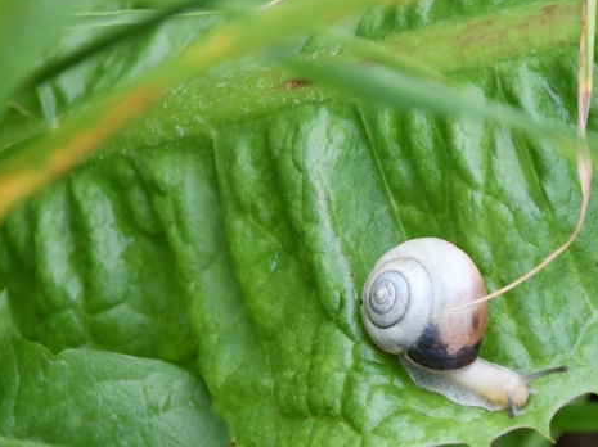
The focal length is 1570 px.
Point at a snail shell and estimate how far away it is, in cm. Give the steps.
Pixel: (437, 324)
Endpoints: (387, 252), (509, 415)
Span in pixels = sqrt((509 - 387)^2 + (415 - 252)^2) = 204 px
Physical span ≈ 2.4 cm
Distance = focal length * physical span / span in pixels = 1570 * 2.4 / 204 = 18.5 cm
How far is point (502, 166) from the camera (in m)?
0.183
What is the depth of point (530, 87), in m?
0.184
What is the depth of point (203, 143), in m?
0.195
